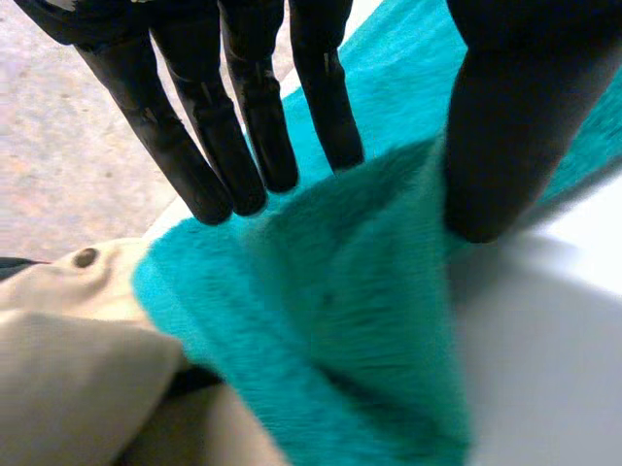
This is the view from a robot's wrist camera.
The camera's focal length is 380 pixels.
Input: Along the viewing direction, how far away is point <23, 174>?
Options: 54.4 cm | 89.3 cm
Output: 54.4 cm
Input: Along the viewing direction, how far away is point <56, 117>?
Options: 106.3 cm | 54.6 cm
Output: 54.6 cm
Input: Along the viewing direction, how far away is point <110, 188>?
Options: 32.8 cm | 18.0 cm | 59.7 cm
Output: 59.7 cm
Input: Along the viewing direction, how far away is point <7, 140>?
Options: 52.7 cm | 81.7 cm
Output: 52.7 cm
